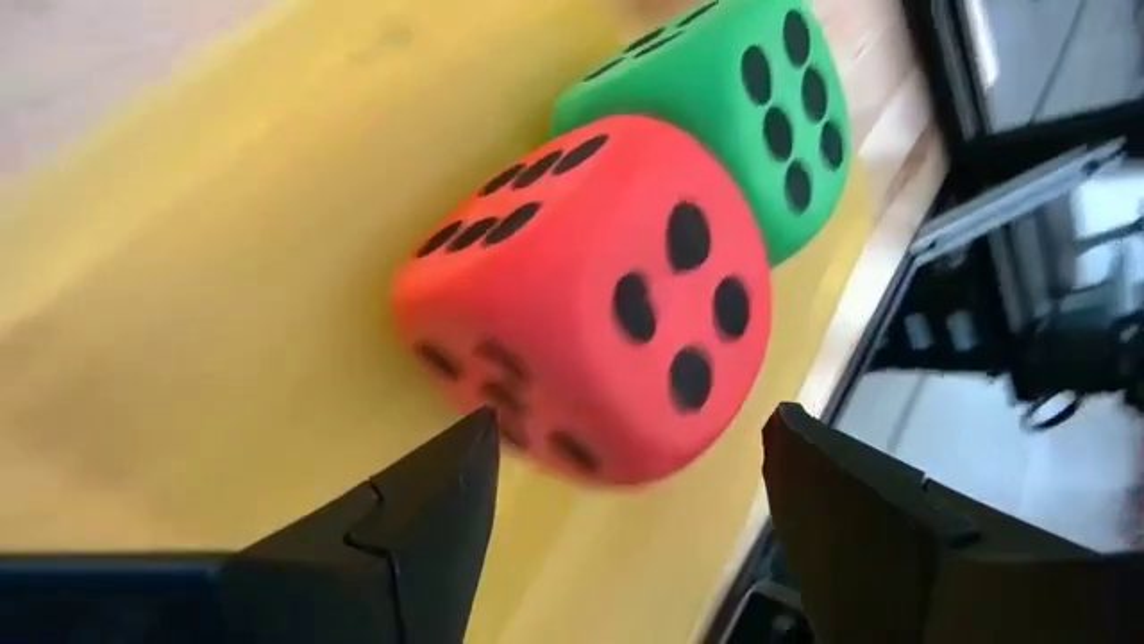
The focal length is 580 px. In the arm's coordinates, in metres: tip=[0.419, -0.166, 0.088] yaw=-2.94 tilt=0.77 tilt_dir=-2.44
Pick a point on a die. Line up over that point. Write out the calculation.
Die: pixel (728, 72)
Spot straight below the gripper: (523, 408)
Error right in the image ~ 0.056 m
Error up in the image ~ 0.089 m
Image right, in the arm's axes = (cos(yaw), sin(yaw)) = (cos(-2.94), sin(-2.94)) = (-0.980, -0.200)
Image up, in the arm's axes = (-sin(yaw), cos(yaw)) = (0.200, -0.980)
Move = error right * image right + error up * image up = 0.056 * (-0.980, -0.200) + 0.089 * (0.200, -0.980) = (-0.037, -0.098) m
Goal = tip + move = (0.419, -0.166) + (-0.037, -0.098) = (0.382, -0.264) m
Distance to move = sqrt((-0.037)**2 + (-0.098)**2) = 0.105 m
Already lined up (within 0.02 m)? 0.105 >= 0.02, so no
